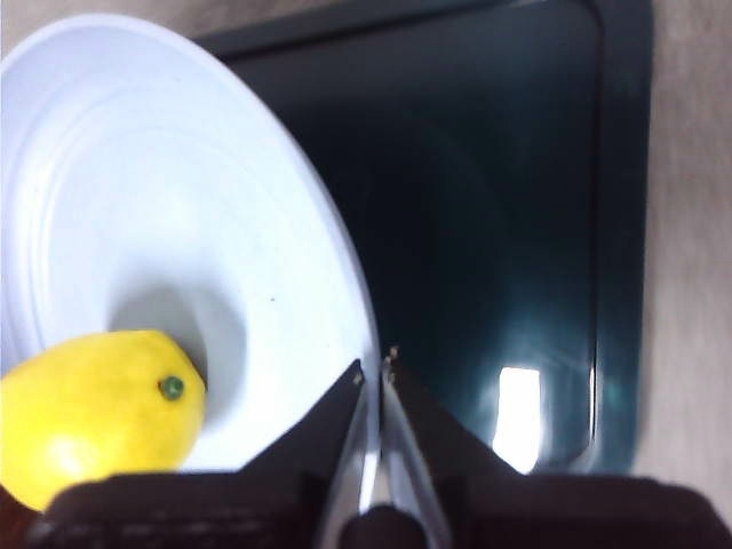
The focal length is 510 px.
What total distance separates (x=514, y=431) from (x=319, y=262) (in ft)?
0.29

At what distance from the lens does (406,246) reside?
7.13 inches

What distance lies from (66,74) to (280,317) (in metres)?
0.10

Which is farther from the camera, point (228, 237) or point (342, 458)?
point (228, 237)

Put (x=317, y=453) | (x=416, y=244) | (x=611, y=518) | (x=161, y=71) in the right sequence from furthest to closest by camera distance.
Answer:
1. (x=416, y=244)
2. (x=161, y=71)
3. (x=317, y=453)
4. (x=611, y=518)

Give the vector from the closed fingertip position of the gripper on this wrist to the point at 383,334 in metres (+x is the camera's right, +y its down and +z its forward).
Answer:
(0.002, -0.007, 0.067)

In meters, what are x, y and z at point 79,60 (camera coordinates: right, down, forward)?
(-0.089, -0.064, 0.156)

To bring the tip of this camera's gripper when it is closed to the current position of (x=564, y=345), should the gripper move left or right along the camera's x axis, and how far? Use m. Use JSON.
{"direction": "right", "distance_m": 0.058}

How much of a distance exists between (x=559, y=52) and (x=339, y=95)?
7.4cm

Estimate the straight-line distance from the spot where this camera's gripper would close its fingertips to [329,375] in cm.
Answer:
3.5

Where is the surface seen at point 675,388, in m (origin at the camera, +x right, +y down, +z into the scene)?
(0.089, 0.034, 0.154)

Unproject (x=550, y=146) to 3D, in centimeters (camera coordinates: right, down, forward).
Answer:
(5.3, -3.8, 15.7)

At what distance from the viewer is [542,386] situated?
16.7 cm

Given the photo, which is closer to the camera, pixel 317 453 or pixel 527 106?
pixel 317 453

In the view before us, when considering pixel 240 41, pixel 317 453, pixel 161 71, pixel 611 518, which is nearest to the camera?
pixel 611 518

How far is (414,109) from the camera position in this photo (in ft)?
0.57

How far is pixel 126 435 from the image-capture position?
0.16 metres

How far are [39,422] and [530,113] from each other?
177mm

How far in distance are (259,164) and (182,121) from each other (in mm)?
30

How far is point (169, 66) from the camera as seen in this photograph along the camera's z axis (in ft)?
0.48

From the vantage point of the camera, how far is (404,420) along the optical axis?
9.7 cm

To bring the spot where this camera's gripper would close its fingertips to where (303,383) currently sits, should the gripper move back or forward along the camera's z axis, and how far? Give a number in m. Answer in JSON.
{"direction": "forward", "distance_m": 0.040}

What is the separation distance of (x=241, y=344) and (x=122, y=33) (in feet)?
0.33

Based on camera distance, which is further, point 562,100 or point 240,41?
point 240,41

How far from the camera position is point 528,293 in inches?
6.49

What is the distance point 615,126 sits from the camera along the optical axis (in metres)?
0.15

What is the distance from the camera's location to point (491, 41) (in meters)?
0.16
